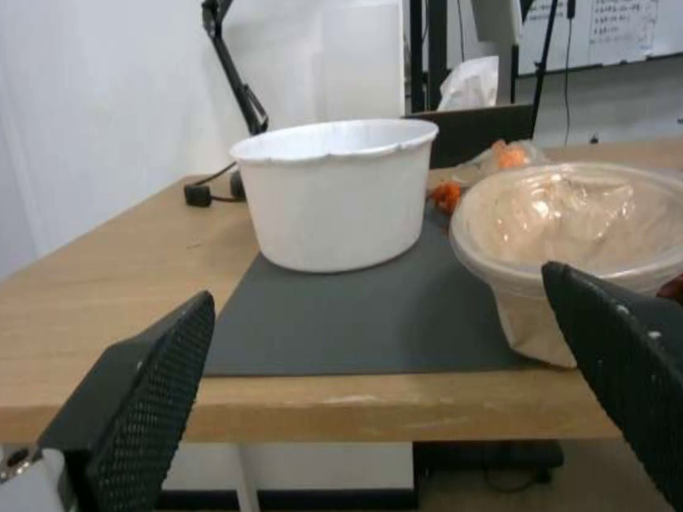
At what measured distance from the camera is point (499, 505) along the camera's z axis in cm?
110.3

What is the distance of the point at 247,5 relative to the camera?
0.798m

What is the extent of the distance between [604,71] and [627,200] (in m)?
2.841

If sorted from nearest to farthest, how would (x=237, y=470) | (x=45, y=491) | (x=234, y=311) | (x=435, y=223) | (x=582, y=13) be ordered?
(x=45, y=491)
(x=234, y=311)
(x=435, y=223)
(x=237, y=470)
(x=582, y=13)

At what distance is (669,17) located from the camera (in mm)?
2260

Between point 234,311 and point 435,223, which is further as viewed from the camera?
point 435,223

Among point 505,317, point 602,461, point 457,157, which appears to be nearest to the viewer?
point 505,317

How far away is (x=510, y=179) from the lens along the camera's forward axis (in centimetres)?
32.6

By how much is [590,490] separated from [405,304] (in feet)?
3.689

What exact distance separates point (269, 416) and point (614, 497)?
4.073ft

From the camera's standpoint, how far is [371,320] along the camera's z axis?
324 millimetres

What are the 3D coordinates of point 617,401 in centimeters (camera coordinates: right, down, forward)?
(6.2, 2.4, 8.8)

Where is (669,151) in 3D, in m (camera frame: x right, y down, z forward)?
(0.582, -0.139, 0.693)

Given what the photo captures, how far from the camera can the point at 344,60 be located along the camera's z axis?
768 millimetres

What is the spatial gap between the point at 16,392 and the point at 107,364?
0.292 meters

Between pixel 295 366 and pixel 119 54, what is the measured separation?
2.665ft

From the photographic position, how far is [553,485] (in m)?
1.142

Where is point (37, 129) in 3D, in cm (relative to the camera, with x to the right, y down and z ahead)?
(-70.0, -22.0, 90.3)

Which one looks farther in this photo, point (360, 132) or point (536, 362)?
point (360, 132)

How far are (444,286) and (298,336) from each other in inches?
5.45

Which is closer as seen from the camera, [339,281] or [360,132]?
[339,281]

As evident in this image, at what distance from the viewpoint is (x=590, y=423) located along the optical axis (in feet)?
0.767

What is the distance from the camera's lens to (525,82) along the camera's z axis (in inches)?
99.13
